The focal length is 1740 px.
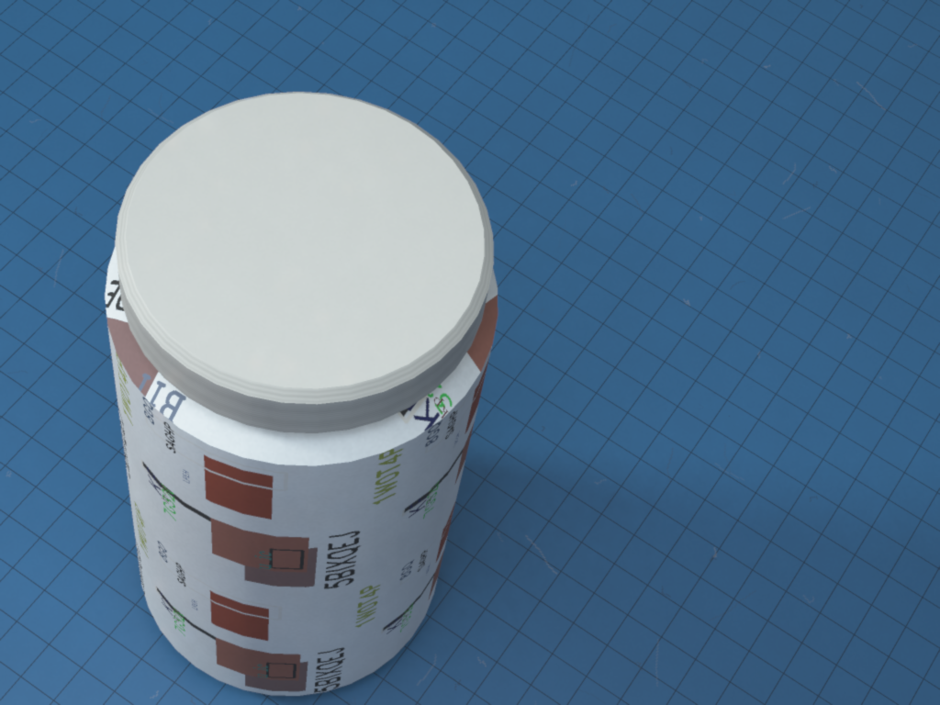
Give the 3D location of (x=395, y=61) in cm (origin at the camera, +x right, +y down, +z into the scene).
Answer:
(-2.3, -9.1, 54.1)

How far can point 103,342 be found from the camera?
0.478 metres

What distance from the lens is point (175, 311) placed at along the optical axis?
31.1 centimetres

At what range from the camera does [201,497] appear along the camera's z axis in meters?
0.342

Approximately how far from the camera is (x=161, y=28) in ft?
1.763

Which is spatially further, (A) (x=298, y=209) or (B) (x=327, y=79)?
(B) (x=327, y=79)

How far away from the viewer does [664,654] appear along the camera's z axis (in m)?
0.449

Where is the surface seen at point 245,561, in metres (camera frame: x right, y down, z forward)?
(-0.047, 0.043, 0.360)

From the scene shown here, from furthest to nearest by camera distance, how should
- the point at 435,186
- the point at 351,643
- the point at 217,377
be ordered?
the point at 351,643 → the point at 435,186 → the point at 217,377

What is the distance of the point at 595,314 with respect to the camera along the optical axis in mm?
501

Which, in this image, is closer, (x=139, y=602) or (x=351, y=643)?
(x=351, y=643)

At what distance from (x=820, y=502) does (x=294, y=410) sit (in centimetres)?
21.4

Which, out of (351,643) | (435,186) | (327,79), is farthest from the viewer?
(327,79)

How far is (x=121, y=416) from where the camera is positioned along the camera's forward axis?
0.357m

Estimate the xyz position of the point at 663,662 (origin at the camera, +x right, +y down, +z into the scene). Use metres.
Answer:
(0.050, 0.080, 0.448)

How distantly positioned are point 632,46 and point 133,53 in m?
0.157

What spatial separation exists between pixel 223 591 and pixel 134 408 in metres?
0.060

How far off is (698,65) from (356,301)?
268mm

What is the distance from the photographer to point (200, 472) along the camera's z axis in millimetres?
332

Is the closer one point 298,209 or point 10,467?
point 298,209

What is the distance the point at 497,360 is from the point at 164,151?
178mm

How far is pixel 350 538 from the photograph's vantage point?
0.352 metres

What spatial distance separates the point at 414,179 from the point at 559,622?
0.528 feet
